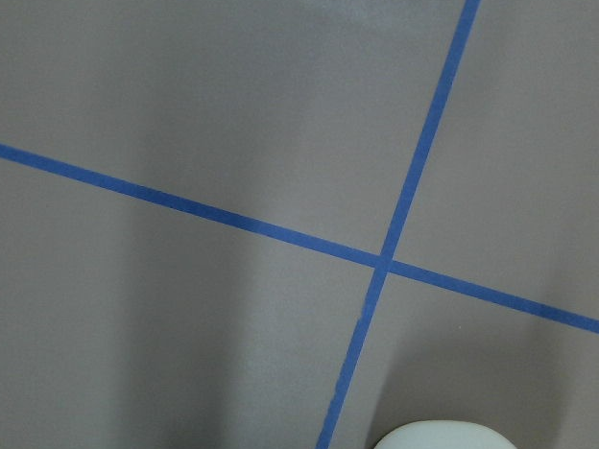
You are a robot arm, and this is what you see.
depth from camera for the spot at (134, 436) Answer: 355 millimeters
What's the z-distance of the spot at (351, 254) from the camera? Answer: 333 millimeters
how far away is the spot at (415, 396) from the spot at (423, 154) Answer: 187 millimeters
